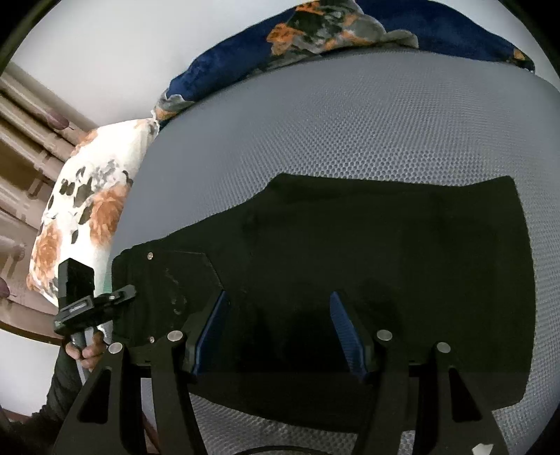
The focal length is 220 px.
**Question:** Give the depth of point <397, 236> relative to the camera. A rough figure will do. Reply in plain English.
**Answer:** About 16 cm from the camera.

**Question:** Which has the larger distance to the camera, point <270, 191> or point <263, 122>? Reply in plain English.
**Answer:** Point <263, 122> is the more distant one.

**Question:** Find the distance between point <393, 151> and the camera. A rough figure will do. Reply in plain English.
**Answer:** 19 cm or so.

**Question:** Could you work out the distance between point <338, 318> and point <263, 122>? A rough figure will do. Reply in plain English.
**Answer:** Around 29 cm.

**Question:** What's the depth of point <164, 268> in this frame? A rough figure will do. Reply in plain English.
**Answer:** About 24 cm.

